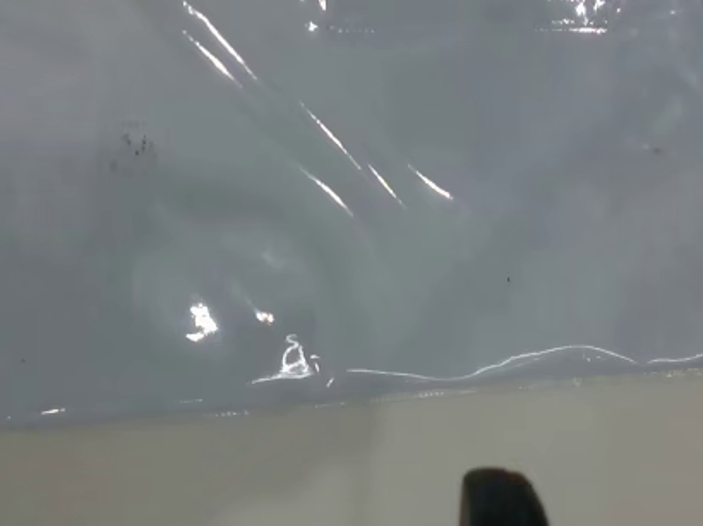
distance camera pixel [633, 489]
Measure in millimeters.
Approx. 375 mm.
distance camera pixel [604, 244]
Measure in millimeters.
Approx. 370 mm.
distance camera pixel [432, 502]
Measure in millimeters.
Approx. 353 mm.
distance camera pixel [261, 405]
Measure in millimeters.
Approx. 337 mm.
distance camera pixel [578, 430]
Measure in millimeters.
Approx. 369 mm.
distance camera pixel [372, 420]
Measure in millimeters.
Approx. 347 mm.
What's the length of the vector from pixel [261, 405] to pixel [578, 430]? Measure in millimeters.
Approx. 114 mm.
